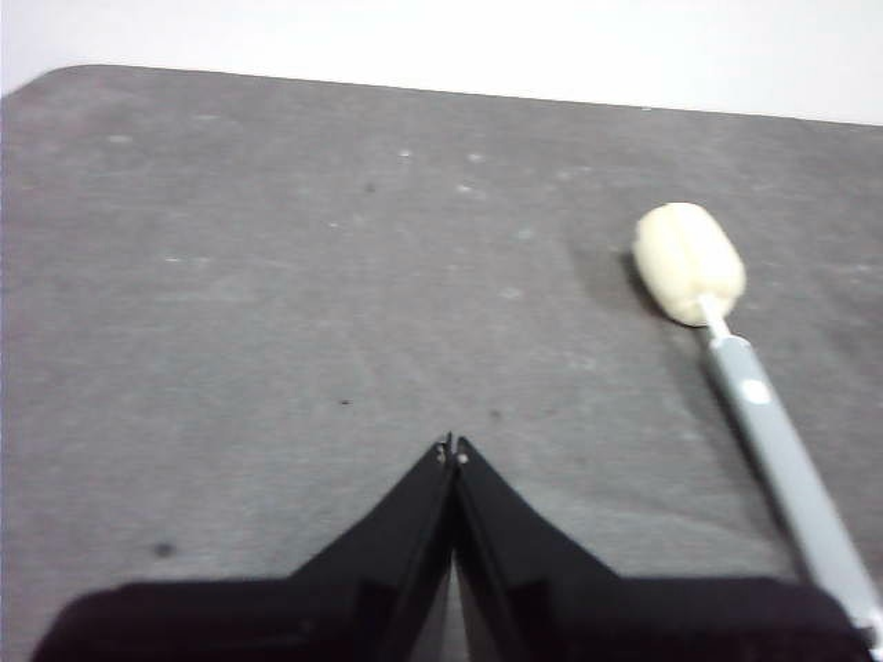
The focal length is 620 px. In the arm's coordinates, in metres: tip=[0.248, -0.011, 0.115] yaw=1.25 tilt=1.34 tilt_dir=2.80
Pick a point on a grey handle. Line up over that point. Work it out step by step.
Grey handle: at (817, 527)
Where the gripper would land: below the picture
Offset right in the picture ≈ 0.153 m
Offset up in the picture ≈ 0.068 m
Picture right, in the arm's axes = (cos(yaw), sin(yaw)) = (cos(1.25), sin(1.25)) = (0.315, 0.949)
Picture up, in the arm's axes = (-sin(yaw), cos(yaw)) = (-0.949, 0.315)
Move = offset right × picture right + offset up × picture up = 0.153 × (0.315, 0.949) + 0.068 × (-0.949, 0.315) = (-0.016, 0.167) m
Target = tip + move = (0.248, -0.011) + (-0.016, 0.167) = (0.232, 0.156) m
Distance to move = √((-0.016)² + 0.167²) = 0.168 m
Lined up to begin with (within 0.02 m)? 0.168 ≥ 0.02, so no
